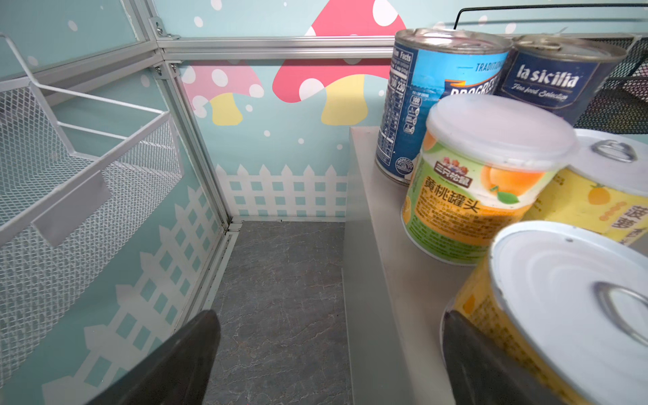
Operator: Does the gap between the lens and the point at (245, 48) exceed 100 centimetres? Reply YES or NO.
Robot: NO
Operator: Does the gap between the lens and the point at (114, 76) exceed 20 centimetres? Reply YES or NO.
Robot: YES
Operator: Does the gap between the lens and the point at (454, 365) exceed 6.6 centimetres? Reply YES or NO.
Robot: YES
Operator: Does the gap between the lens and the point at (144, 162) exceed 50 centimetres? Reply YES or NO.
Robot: NO
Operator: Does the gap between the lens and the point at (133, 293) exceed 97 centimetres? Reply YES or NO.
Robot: NO
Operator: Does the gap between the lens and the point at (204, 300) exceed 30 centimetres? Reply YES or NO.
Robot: YES
